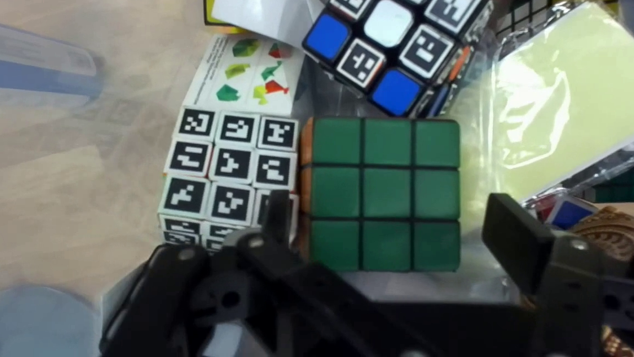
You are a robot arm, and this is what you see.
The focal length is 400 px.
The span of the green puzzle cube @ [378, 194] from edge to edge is 56 mm.
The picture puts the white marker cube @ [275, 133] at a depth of 178 mm.
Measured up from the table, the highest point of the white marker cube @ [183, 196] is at 174 mm.
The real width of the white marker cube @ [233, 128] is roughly 19 mm.
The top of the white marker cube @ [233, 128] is 158 mm above the table.
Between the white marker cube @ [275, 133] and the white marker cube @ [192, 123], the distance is 41 mm.
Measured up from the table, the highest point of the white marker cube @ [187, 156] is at 164 mm.
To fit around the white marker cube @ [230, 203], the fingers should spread 19 mm.
